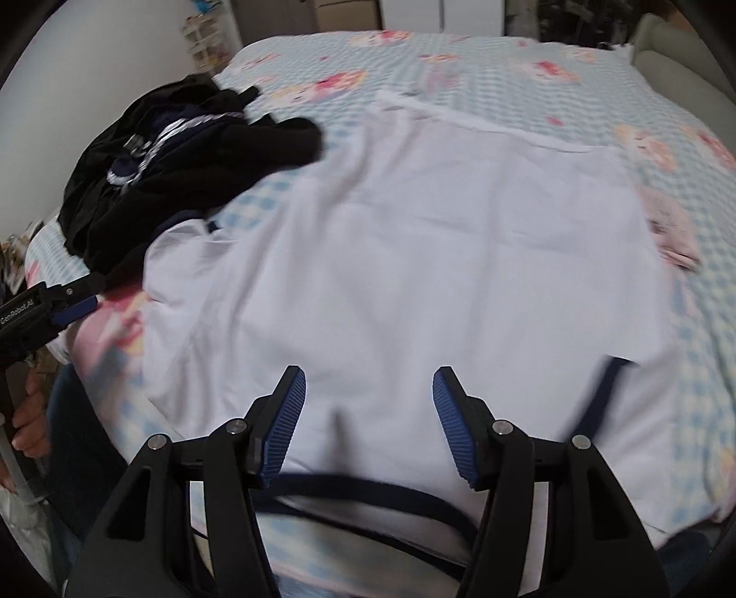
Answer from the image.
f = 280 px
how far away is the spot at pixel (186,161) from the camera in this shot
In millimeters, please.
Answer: 232 mm
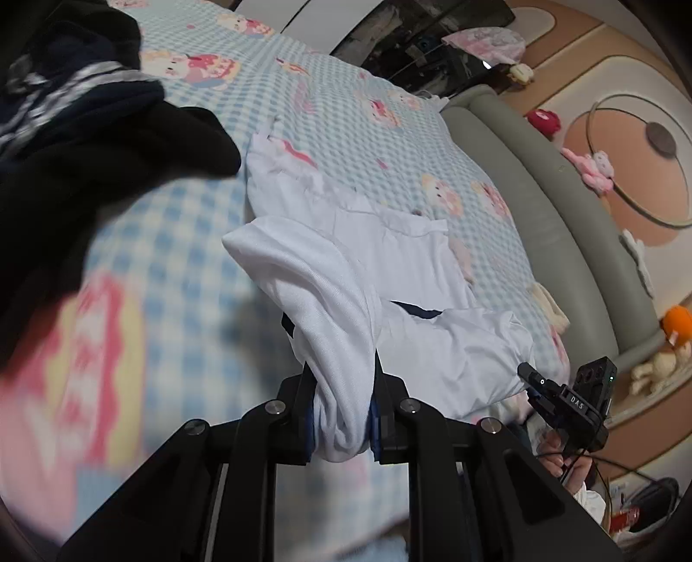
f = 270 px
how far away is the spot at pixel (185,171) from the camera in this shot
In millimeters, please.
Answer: 205 mm
